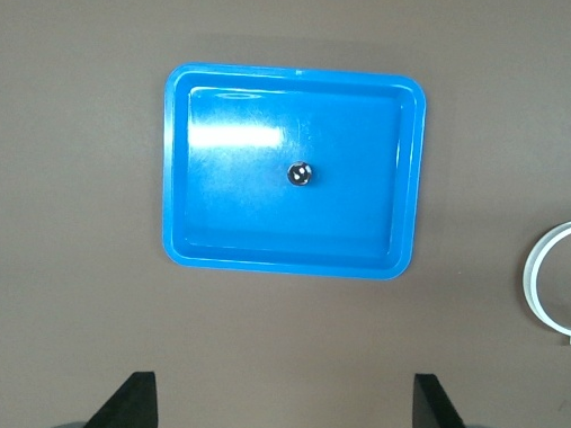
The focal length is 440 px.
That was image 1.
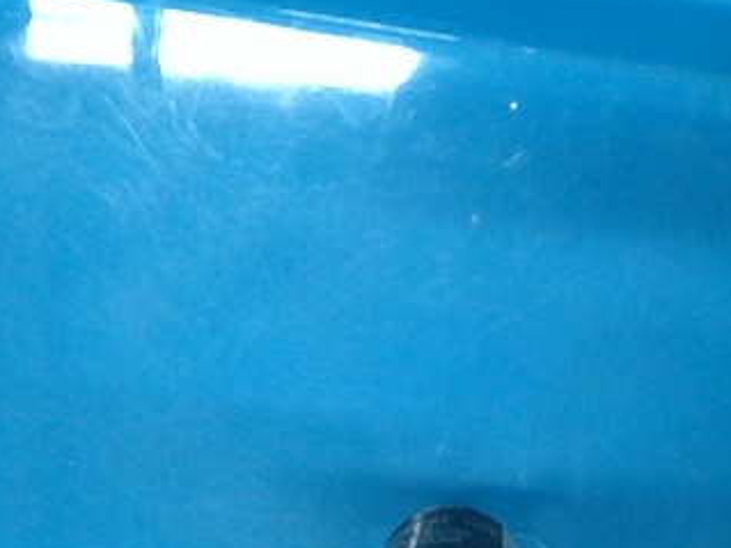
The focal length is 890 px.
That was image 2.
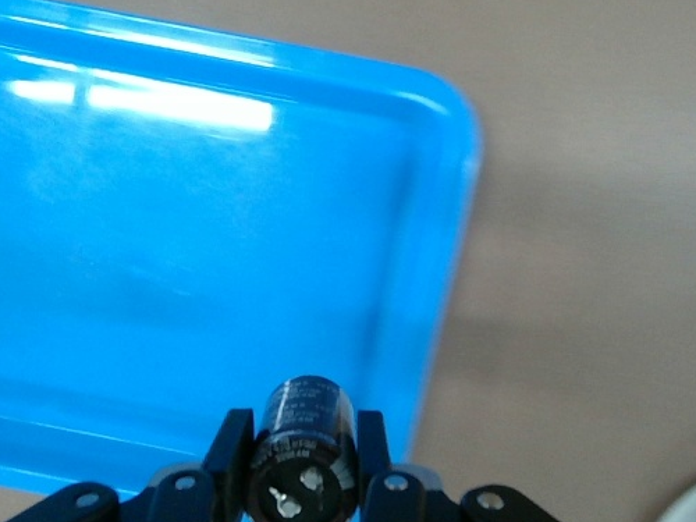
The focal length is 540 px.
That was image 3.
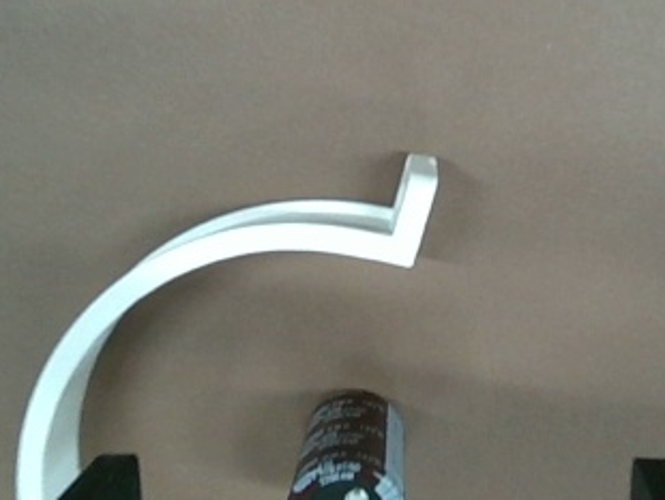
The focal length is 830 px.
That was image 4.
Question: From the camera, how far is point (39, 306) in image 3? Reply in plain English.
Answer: About 306 mm.

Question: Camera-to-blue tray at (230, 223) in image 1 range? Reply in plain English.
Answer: About 609 mm.

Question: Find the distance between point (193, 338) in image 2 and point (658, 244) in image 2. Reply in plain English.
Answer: Somewhere around 99 mm.

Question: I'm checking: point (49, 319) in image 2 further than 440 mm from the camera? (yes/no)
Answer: No.

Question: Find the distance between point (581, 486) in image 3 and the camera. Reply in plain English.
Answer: Depth: 329 mm.

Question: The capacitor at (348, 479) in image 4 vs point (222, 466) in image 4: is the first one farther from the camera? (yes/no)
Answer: No.

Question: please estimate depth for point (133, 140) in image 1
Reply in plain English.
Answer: The camera is 609 mm from point (133, 140) in image 1.

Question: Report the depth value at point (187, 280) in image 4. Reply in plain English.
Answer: 245 mm.

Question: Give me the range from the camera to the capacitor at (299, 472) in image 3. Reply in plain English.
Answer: Somewhere near 130 mm.

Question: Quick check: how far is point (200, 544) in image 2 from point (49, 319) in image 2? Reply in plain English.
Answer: Roughly 59 mm.

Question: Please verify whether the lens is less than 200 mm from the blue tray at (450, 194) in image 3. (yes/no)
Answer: No.

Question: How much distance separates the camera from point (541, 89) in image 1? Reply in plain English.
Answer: Roughly 564 mm.

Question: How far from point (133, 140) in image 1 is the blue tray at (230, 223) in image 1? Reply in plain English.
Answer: They're about 172 mm apart.

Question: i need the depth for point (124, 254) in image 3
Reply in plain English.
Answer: That's 299 mm.

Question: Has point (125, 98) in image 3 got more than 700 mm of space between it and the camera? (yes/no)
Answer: No.

